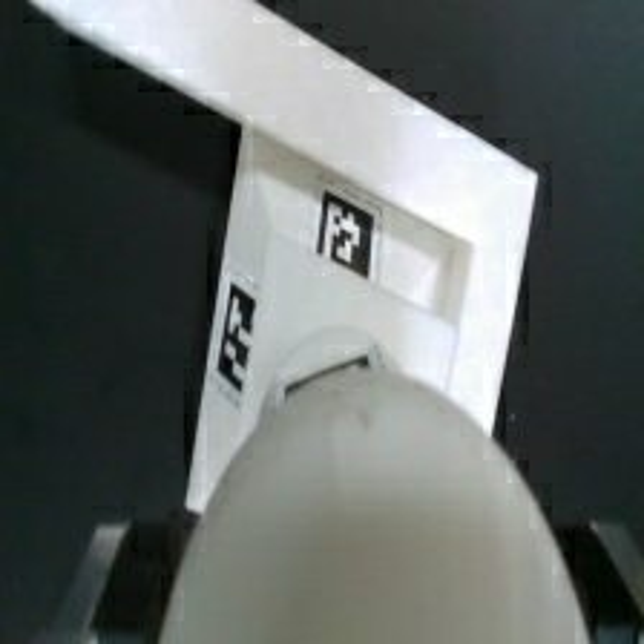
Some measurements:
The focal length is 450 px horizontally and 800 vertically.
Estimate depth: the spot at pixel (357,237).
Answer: Approximately 0.174 m.
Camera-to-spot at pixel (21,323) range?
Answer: Its depth is about 0.173 m.
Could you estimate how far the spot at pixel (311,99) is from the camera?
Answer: It's about 0.151 m away.
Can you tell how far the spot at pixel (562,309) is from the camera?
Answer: Estimated at 0.209 m.
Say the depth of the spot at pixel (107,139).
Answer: Depth: 0.171 m.
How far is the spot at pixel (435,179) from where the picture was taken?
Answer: 0.163 m, roughly.
